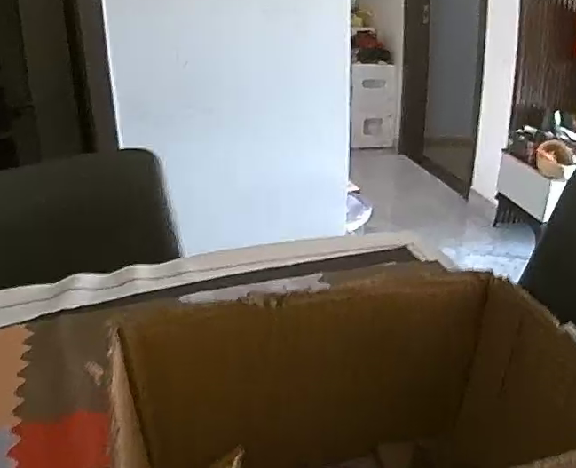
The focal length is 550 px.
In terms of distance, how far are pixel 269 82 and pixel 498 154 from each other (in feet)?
5.289

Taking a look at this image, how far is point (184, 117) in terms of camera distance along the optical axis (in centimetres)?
134.4

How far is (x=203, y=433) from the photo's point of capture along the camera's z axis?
316mm

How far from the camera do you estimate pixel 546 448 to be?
0.903ft

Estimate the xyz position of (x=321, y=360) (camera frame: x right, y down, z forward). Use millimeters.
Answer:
(20, 74, 315)

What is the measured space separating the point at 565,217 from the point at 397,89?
296.6 centimetres

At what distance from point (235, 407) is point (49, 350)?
277 millimetres

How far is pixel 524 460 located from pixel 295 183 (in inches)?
49.12

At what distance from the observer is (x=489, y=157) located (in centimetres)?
266.0

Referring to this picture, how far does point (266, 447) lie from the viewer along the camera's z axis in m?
0.333

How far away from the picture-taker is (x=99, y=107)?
1269mm

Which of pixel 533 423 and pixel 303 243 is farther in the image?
pixel 303 243

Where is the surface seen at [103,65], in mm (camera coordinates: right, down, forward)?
(-426, -427, 1229)

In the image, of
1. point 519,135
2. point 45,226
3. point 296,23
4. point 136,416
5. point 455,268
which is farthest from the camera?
point 519,135

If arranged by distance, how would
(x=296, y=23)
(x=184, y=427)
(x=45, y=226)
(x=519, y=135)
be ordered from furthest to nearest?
1. (x=519, y=135)
2. (x=296, y=23)
3. (x=45, y=226)
4. (x=184, y=427)

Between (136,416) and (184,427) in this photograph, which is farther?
(184,427)

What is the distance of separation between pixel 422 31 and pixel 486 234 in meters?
1.567

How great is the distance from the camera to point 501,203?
2581 millimetres

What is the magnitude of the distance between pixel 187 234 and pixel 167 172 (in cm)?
18.5

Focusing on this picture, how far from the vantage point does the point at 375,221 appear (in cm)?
264.4

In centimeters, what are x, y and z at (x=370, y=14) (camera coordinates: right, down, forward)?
(60.9, -163.7, 376.8)

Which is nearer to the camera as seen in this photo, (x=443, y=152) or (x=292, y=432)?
(x=292, y=432)

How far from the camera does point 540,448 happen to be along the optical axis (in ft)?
0.923
